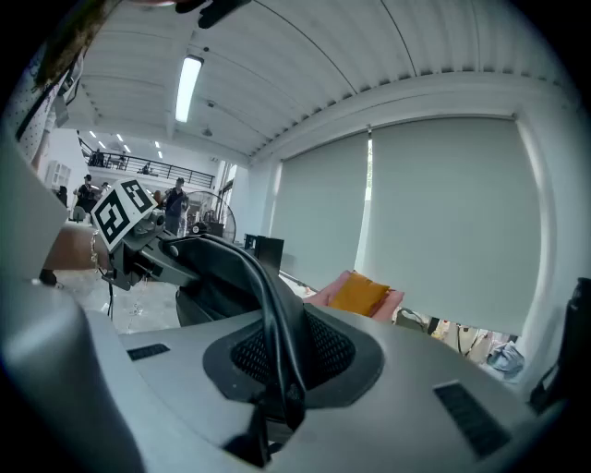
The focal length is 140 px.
Depth estimate for the point at (351,220), please.
(A) 0.35m
(B) 0.74m
(C) 1.56m
Answer: (C)
From where the camera sits, does the point at (283,159) lie nearer than the cushion at (357,295)?
(A) No
(B) Yes
Answer: (A)
Report the point-to-point distance between the point at (283,159) and the cushion at (357,295).
(A) 2.79m
(B) 1.67m
Answer: (A)
For this image, determine the depth of the point at (415,276).
(A) 1.45m
(B) 1.01m
Answer: (B)
The point at (334,236) or the point at (416,257), which one's closer?
(A) the point at (416,257)
(B) the point at (334,236)
Answer: (A)
how far away is the point at (275,250) from the point at (351,220)
(A) 1.05m
(B) 4.30m
(C) 2.13m
(D) 8.69m
Answer: (A)
is the camera less than 0.9m away from the point at (275,250)
(A) No
(B) Yes
Answer: (A)
need distance the point at (334,172) to the point at (334,236)
(A) 0.88m
(B) 0.46m
Answer: (A)
